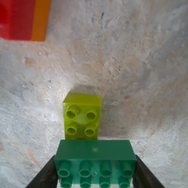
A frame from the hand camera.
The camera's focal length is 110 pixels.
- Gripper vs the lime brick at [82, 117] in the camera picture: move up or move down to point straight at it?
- up
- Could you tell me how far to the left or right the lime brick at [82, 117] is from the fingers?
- left 1 centimetre
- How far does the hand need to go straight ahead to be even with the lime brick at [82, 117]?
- approximately 1 centimetre
